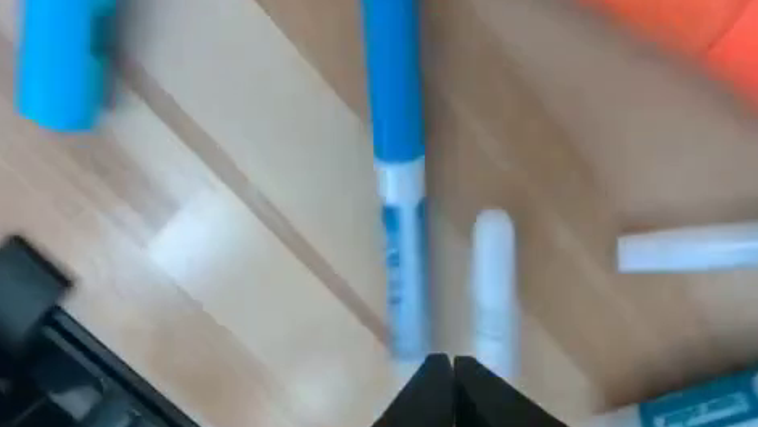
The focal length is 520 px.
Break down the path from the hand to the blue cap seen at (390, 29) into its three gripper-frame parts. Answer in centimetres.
1.3 left, 6.7 up and 2.1 forward
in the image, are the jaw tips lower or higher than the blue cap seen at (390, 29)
lower
